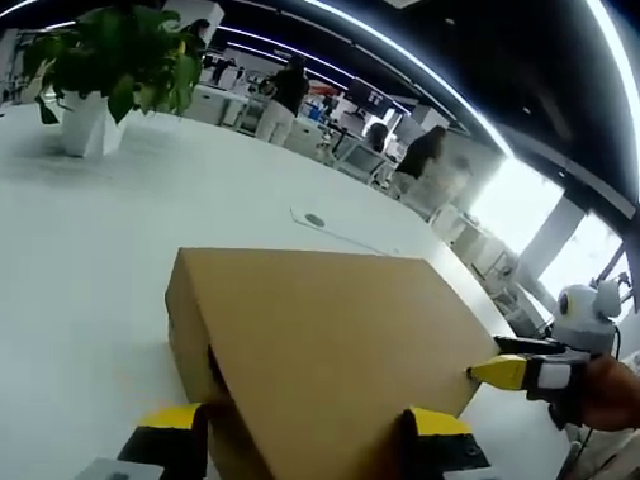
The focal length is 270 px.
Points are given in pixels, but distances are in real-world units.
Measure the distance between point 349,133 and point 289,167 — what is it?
8.284ft

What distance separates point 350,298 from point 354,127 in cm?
330.8

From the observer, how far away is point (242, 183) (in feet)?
1.64

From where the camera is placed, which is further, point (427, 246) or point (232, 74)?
point (232, 74)

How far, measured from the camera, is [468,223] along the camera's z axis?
12.866ft

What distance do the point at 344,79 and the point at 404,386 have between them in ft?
19.51

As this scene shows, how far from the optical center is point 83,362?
0.384 ft

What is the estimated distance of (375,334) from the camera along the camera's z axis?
143mm

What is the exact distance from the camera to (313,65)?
15.368 feet

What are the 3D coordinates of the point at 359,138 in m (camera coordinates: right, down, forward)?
(0.398, -1.032, 2.550)

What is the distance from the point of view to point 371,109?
9.752 ft

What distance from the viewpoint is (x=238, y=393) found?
3.17 inches

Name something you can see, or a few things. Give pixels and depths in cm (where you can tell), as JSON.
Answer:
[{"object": "shoe box", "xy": [326, 362], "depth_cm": 11.1}, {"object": "potted plant", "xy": [110, 71]}, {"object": "white table", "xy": [15, 274]}]

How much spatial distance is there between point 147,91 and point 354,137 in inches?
101.88

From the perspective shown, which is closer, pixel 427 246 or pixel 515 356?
pixel 515 356

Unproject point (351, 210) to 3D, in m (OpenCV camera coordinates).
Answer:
(0.080, -0.074, 0.671)

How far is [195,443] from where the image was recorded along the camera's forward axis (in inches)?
2.50

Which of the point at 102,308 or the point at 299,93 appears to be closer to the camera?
the point at 102,308
